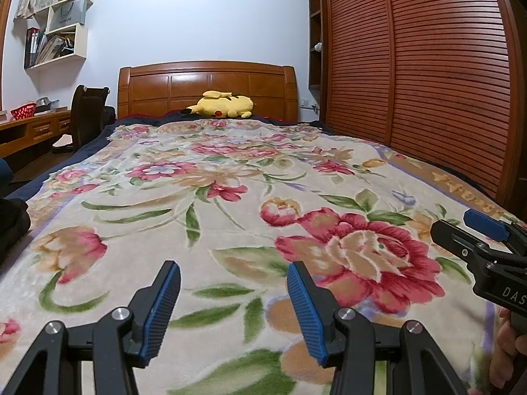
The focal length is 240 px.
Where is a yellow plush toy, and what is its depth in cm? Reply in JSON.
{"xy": [221, 104], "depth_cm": 158.8}
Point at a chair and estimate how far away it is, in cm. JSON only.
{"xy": [87, 116], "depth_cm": 112.2}
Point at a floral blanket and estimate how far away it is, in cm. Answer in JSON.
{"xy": [237, 187], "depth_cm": 56.2}
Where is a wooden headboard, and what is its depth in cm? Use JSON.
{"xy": [206, 88], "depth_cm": 172.5}
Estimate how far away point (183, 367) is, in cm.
16.5
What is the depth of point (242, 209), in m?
0.459
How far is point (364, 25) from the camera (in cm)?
98.9
